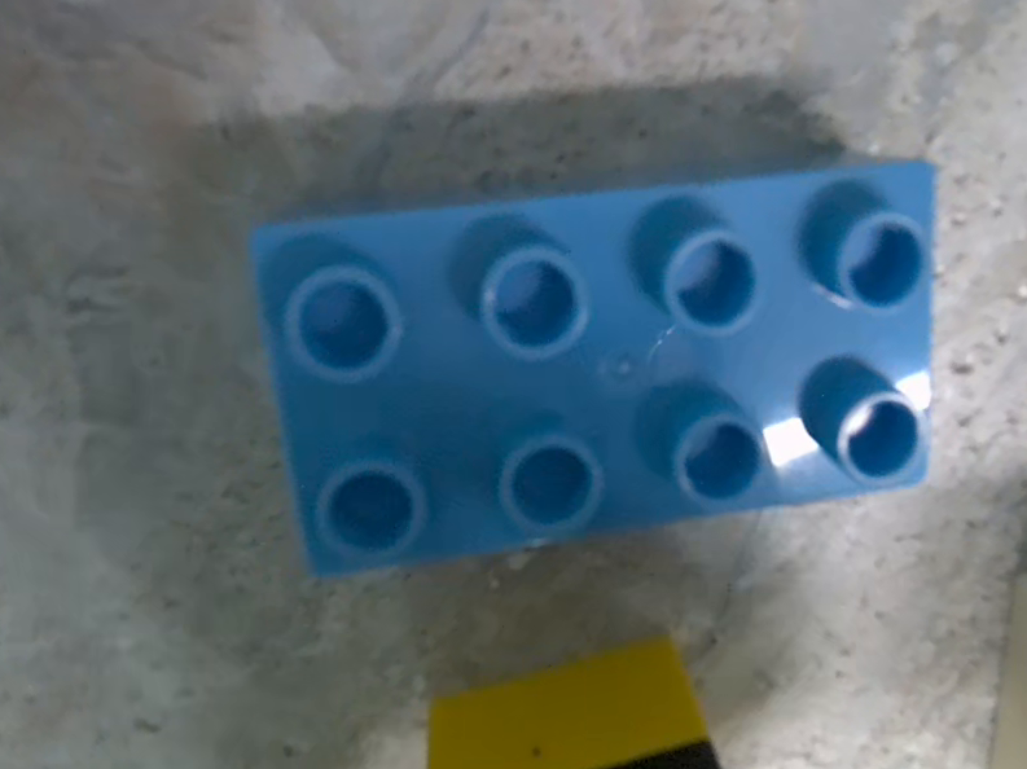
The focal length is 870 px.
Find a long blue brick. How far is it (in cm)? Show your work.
Position in the image: (598, 363)
Edges: (278, 403), (934, 324)
Span in pixels = √((934 - 278)² + (403 - 324)²) = 661 px
True span ≈ 6.3 cm
Distance from the camera = focal length × true span / span in pixels = 870 × 6.3 / 661 = 8.3 cm
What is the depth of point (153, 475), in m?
0.097
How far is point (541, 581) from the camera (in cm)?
10.8
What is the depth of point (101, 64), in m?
0.086
